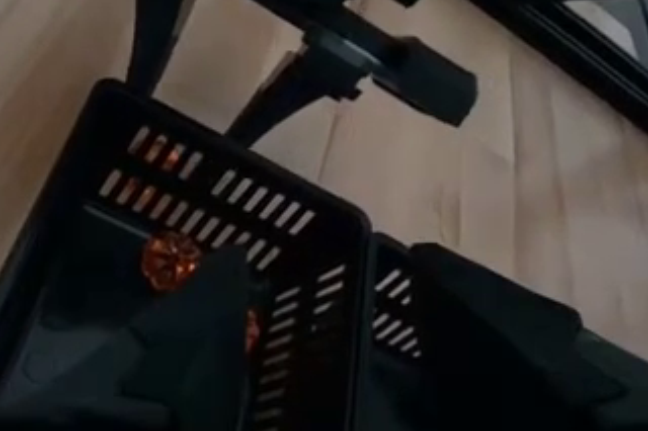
Is the black basket @ (150,177) more than 13 inches from the gripper's fingertips in a straight line?
[A] Yes [B] No
-> B
The black basket @ (150,177) needs to end up where the small translucent orange trinket @ (169,257) is; how far left/right, up/down and forward/back should it go by the camera's axes?
[A] 0.2 inches to the right / 1.2 inches down / 0.5 inches forward [B] 0.2 inches to the right / 1.2 inches up / 0.5 inches forward
-> A
